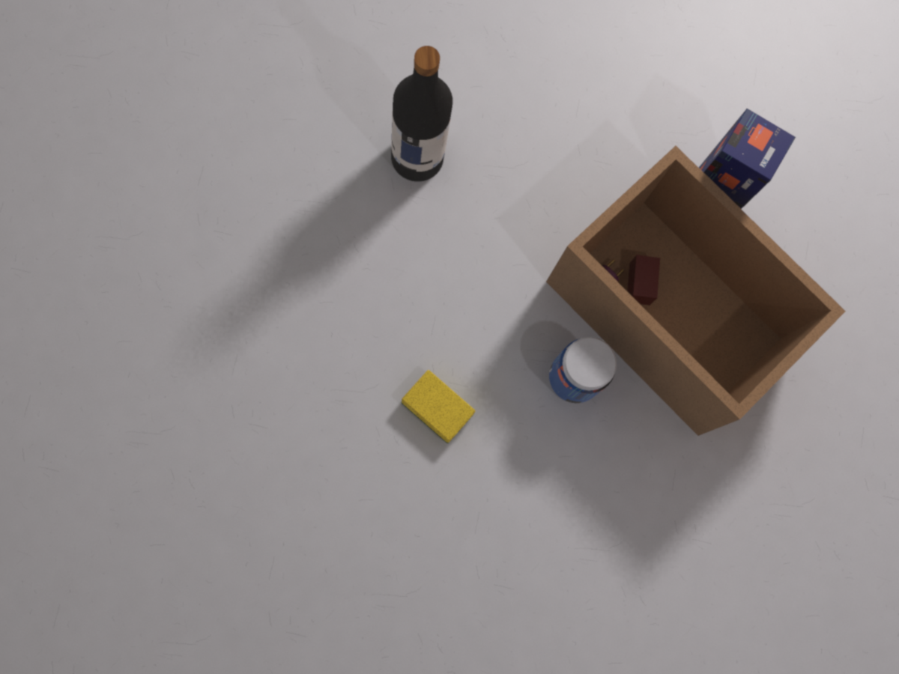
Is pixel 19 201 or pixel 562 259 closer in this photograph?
pixel 562 259

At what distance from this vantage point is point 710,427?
137.1 cm

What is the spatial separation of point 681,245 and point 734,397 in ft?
0.83

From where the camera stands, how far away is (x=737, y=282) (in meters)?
1.45

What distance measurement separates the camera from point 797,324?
1.40 meters

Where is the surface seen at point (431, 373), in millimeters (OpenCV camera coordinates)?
(-25, 49, 1398)

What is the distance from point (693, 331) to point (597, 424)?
19.3 centimetres

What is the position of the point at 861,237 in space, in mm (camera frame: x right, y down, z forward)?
(599, -144, 1513)

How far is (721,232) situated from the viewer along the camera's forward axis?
138.2 centimetres

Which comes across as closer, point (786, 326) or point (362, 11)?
point (786, 326)

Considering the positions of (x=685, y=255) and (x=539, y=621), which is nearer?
(x=539, y=621)

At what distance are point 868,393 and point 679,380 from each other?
0.32 meters

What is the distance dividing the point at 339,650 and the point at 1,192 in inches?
30.61

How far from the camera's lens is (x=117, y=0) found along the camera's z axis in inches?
59.55

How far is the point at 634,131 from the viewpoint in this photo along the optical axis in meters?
1.52

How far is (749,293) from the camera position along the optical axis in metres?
1.44

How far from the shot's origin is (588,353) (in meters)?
1.33
